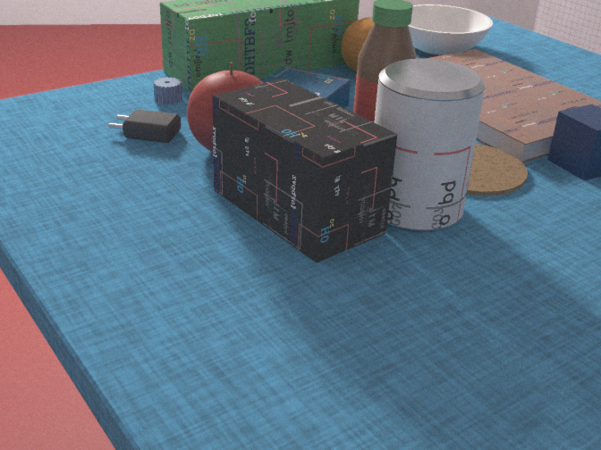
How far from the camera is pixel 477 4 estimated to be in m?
2.79

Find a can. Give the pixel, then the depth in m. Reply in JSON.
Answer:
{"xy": [429, 139], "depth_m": 0.531}

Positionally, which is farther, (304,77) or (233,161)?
(304,77)

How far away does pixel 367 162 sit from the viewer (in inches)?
20.51

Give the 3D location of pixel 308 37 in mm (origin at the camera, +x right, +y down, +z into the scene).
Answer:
(8, -202, 835)

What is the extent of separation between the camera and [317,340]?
0.46 m

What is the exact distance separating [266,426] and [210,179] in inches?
10.79

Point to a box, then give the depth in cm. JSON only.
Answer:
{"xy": [303, 166], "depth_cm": 51.1}

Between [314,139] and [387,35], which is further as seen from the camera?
[387,35]

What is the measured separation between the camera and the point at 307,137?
1.697 feet

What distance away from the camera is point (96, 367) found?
0.43 m

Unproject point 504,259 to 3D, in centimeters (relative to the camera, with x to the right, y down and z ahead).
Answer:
(14.3, 2.4, 54.8)

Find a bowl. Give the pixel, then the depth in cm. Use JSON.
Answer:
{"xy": [447, 23], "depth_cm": 97.2}

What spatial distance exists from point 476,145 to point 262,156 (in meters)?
0.24

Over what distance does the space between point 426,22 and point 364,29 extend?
187 millimetres

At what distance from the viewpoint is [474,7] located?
9.206ft

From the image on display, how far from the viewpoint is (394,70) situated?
0.55 meters

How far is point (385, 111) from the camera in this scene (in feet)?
1.77

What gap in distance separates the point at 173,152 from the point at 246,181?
126 mm

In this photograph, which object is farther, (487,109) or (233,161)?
(487,109)
